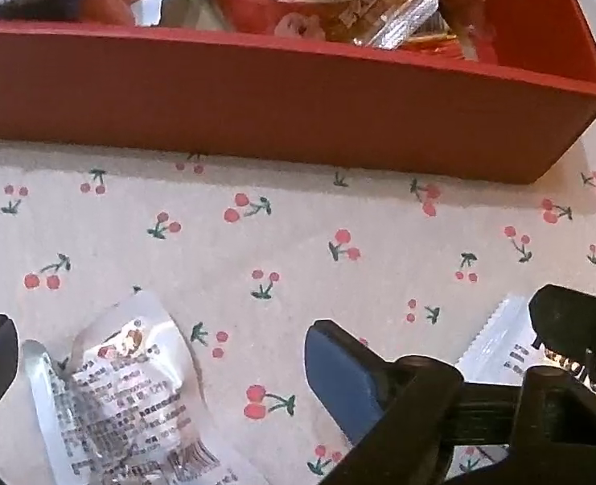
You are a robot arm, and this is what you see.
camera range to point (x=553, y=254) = 25.1 centimeters
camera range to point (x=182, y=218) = 22.6 centimeters
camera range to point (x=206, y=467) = 19.0 centimeters
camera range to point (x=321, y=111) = 21.3 centimeters
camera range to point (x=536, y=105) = 20.9 centimeters
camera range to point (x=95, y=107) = 20.7 centimeters
